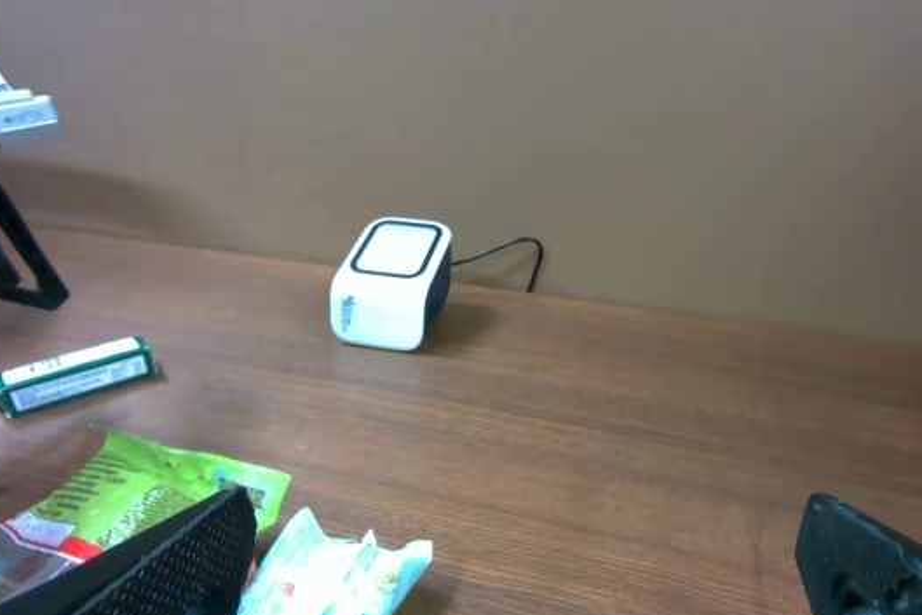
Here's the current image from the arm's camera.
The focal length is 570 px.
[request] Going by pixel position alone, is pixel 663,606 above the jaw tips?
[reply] No.
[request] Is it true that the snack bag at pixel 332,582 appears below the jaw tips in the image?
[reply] Yes.
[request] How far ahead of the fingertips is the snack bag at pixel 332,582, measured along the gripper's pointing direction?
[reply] 4 in.
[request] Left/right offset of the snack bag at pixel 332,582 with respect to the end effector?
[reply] Left by 3 in.
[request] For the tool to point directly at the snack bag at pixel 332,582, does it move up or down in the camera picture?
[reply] Down.
